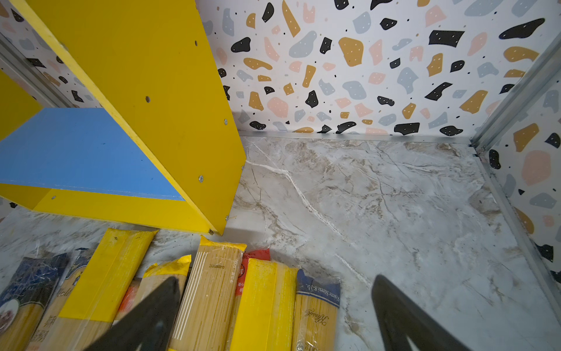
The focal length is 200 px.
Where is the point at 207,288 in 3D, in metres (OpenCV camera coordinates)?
(-0.103, 0.160, 0.293)

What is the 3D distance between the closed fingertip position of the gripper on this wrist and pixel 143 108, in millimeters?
205

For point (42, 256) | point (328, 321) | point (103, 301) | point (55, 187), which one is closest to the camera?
point (328, 321)

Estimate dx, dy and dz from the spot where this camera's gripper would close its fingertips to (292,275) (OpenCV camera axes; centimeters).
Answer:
(2.8, 10.5, 22.5)

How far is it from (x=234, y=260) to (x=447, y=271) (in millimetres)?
343

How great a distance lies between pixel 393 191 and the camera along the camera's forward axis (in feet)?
1.342

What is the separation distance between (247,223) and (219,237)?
60mm

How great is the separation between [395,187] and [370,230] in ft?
0.370

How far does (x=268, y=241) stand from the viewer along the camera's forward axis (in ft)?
1.249

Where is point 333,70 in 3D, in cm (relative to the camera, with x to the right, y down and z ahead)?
(12.6, -21.1, 43.4)

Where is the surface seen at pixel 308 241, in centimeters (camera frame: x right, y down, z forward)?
(6.1, 12.1, 37.1)

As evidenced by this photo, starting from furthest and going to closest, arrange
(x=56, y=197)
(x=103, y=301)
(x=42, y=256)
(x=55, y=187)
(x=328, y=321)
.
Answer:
(x=56, y=197) → (x=42, y=256) → (x=55, y=187) → (x=103, y=301) → (x=328, y=321)

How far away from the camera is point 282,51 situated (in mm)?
425

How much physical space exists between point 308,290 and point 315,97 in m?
0.395

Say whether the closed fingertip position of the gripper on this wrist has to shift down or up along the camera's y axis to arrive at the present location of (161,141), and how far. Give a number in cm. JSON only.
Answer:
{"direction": "up", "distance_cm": 8.5}

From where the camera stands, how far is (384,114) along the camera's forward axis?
0.487 metres

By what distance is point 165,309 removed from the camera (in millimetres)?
82

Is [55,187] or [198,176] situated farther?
[55,187]

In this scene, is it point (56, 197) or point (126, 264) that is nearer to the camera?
point (126, 264)

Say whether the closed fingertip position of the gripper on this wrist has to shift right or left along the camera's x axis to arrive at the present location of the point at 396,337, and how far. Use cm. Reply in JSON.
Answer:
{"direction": "right", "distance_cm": 5.0}

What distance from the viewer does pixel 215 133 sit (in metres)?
0.347

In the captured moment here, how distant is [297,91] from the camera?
1.591 feet

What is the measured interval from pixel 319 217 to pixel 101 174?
39.9 cm

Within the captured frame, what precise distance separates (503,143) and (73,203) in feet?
3.300

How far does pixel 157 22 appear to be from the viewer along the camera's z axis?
0.213m

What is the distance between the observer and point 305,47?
1.346ft

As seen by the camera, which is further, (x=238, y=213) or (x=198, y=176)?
(x=238, y=213)
